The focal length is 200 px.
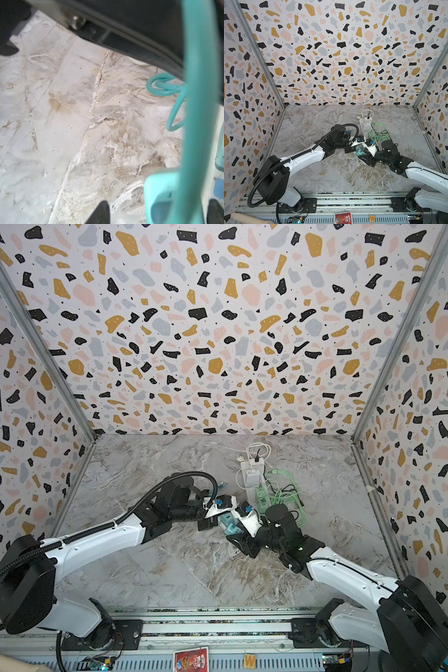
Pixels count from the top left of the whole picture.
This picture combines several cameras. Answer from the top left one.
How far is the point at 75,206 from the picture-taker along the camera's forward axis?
24.4 centimetres

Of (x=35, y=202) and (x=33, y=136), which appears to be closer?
(x=35, y=202)

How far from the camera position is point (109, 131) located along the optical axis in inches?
10.87

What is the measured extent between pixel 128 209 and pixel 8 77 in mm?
317

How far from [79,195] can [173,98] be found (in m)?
0.160

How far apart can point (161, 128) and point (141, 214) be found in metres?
0.094

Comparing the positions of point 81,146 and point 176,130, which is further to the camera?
point 81,146

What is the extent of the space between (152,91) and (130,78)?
5.1 centimetres

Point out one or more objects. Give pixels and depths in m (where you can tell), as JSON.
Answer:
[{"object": "teal cable", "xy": [198, 75]}, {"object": "marble tabletop", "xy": [62, 135], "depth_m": 0.300}]

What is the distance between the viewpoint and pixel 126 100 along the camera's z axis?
291 mm

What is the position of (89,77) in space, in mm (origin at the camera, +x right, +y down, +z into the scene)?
(-33, -54, 341)

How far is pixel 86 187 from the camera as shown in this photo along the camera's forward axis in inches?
9.83

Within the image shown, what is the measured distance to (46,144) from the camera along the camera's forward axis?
303 millimetres

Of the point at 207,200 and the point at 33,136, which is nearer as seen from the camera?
the point at 207,200

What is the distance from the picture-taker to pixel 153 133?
25.1 centimetres

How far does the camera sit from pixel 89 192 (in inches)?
9.67

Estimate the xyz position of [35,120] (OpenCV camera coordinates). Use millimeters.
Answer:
(-107, 11, 331)

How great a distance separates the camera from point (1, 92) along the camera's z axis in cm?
39.5
